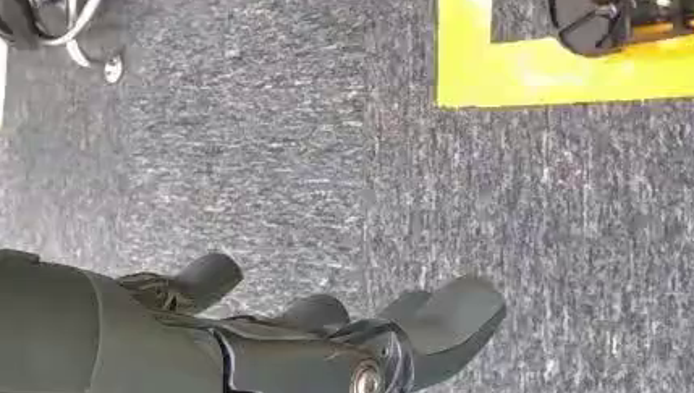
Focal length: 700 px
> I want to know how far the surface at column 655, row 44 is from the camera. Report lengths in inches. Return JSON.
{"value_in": 23.3}
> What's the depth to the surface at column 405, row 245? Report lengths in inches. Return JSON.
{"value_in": 30.1}
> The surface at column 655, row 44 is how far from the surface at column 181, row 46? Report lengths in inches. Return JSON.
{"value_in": 26.3}
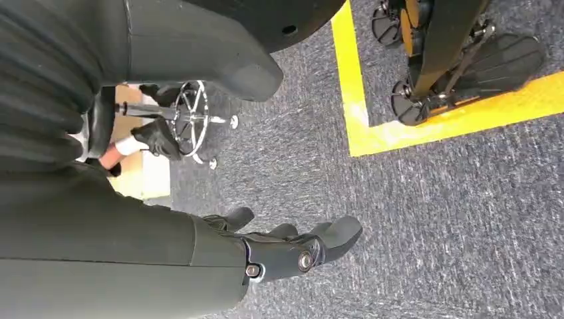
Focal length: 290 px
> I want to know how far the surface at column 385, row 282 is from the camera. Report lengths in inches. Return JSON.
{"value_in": 25.0}
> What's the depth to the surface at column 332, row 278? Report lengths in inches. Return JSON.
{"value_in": 29.1}
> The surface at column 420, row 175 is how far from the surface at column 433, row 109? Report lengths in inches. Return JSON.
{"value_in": 5.3}
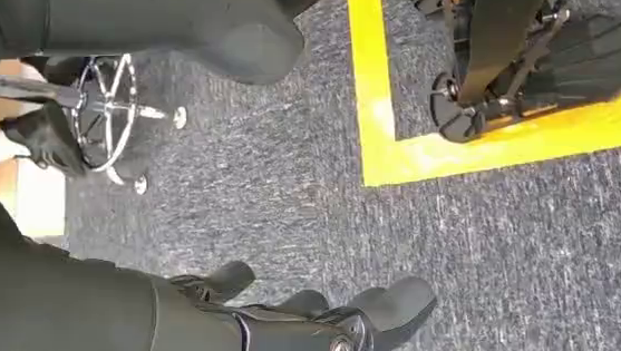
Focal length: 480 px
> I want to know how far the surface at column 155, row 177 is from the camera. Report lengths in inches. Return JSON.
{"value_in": 44.1}
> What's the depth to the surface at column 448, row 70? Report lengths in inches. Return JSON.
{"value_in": 26.5}
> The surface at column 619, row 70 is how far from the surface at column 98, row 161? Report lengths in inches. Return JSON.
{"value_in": 46.4}
